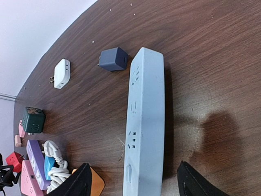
**Question:** From the fingertips, how far forward (along the gripper axis) is the strip at pixel [145, 118]? I need it in cm. Just the number.
**Answer:** 4

**Question:** Where is the strip at pixel [145, 118] left-right relative to the gripper fingers, and how far? I need it in cm. Just the number. Use signs: + is right.
**Answer:** +1

